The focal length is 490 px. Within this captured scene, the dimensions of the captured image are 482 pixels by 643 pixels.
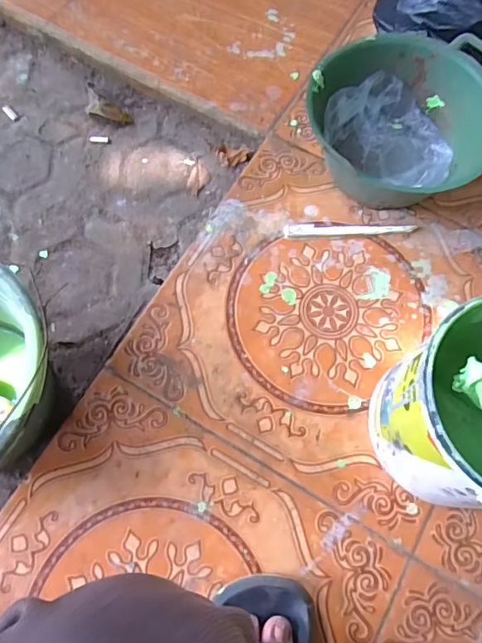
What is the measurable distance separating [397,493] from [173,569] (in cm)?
25.4

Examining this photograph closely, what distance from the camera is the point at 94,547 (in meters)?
0.51

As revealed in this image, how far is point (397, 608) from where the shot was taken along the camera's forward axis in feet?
1.64

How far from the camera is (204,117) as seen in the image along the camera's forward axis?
729 mm

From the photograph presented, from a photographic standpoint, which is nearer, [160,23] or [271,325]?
[271,325]

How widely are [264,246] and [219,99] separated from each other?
25.4cm

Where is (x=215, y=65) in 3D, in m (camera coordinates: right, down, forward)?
(-0.039, -0.391, 0.745)

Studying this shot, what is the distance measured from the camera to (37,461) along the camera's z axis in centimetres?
55.0

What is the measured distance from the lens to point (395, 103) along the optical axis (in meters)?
0.70

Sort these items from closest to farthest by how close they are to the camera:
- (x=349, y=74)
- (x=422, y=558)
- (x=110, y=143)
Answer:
(x=422, y=558) → (x=349, y=74) → (x=110, y=143)

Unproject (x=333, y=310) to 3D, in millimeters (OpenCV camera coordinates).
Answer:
(115, -14, 608)

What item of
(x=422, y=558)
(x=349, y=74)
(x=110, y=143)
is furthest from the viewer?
(x=110, y=143)

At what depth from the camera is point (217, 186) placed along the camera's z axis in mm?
699

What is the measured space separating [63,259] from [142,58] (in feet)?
1.13

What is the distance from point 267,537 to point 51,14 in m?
0.83

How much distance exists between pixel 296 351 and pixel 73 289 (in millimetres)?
305

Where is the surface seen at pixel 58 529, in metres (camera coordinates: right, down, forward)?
(-0.195, 0.222, 0.520)

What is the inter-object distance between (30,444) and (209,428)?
0.690 ft

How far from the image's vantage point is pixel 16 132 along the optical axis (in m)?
0.73

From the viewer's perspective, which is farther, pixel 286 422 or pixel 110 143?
pixel 110 143

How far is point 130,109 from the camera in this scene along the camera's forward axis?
0.75 m

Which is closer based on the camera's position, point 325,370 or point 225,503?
point 225,503

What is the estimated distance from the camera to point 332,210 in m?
0.66
